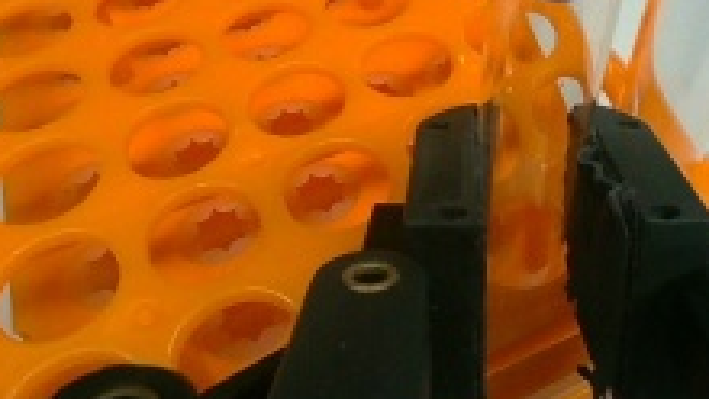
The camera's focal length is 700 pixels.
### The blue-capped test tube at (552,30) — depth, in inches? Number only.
2

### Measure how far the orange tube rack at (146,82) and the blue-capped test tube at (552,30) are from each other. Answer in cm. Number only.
11

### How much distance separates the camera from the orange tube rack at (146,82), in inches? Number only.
6

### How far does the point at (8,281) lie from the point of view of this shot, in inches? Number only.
5

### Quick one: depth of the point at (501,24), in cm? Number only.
6

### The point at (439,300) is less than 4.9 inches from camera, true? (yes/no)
Yes.

